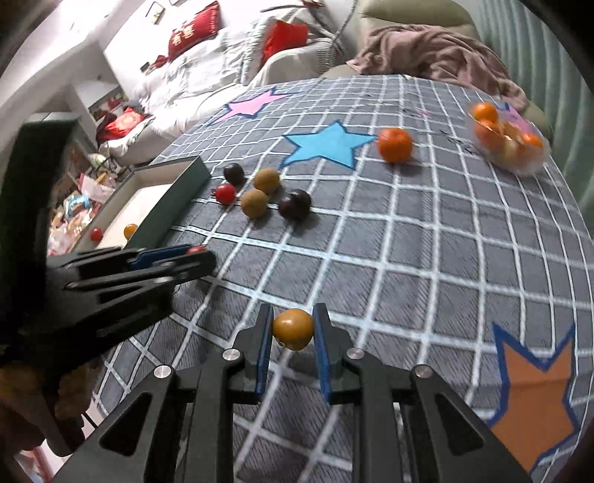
Of the yellow-orange cherry tomato seen at (293, 328) and the box seen at (178, 201), the camera is farther from the box.
Of point (294, 248) and point (256, 72), the camera is farther from point (256, 72).
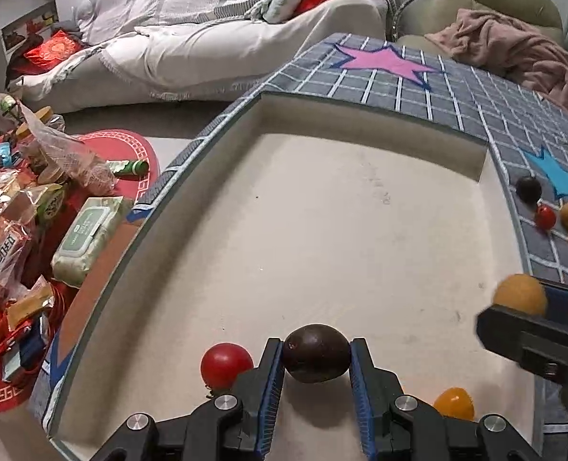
Of the cream tray seen at (362, 213) and the red cherry tomato seen at (226, 364), the camera is farther from the cream tray.
Of the orange cherry tomato seen at (455, 402) and point (149, 373), the camera is farther from point (149, 373).
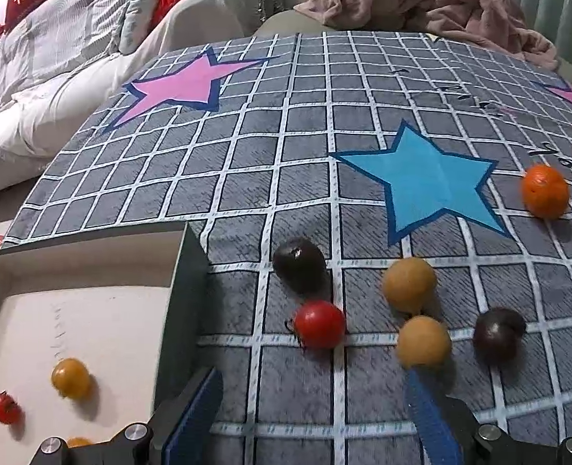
Of point (452, 388) and the loose orange seen at (546, 191), the camera is farther from the loose orange seen at (546, 191).
